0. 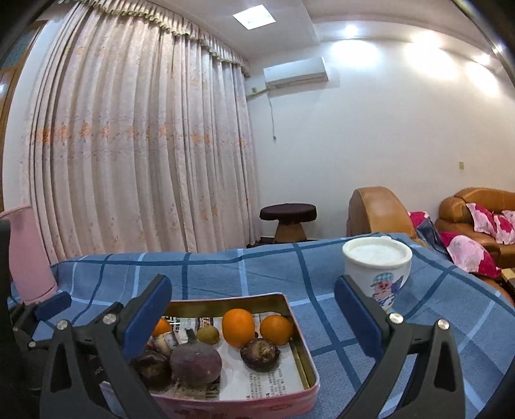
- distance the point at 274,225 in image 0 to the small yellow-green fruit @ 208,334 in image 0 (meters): 2.49
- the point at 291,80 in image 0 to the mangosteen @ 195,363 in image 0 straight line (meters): 2.73
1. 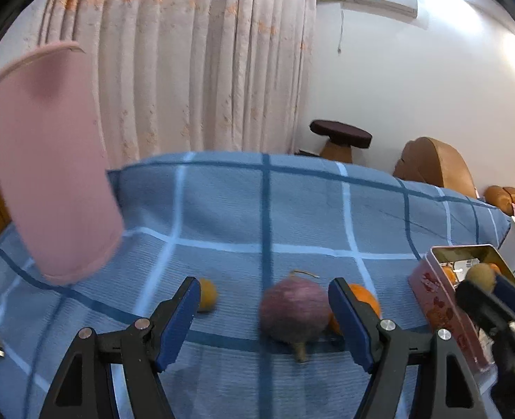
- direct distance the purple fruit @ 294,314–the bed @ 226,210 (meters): 0.15
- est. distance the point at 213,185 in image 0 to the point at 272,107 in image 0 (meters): 1.40
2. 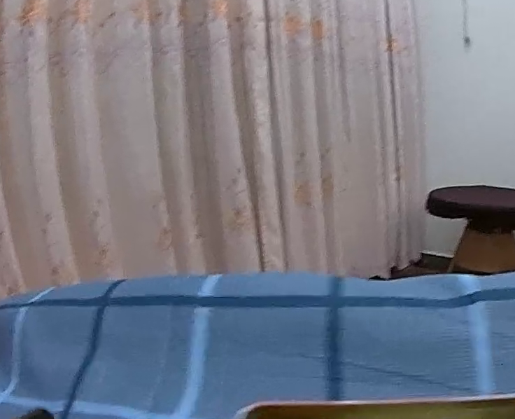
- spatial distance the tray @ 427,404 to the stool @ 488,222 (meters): 1.85
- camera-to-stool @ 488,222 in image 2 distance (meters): 1.77
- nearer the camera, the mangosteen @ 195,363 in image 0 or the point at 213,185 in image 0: mangosteen @ 195,363 in image 0
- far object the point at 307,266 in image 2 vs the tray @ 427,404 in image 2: point at 307,266 in image 2
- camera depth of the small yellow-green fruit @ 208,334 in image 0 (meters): 0.20
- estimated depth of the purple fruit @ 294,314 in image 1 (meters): 0.12
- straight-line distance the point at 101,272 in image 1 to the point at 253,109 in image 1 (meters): 1.56
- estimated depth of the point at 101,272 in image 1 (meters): 0.17
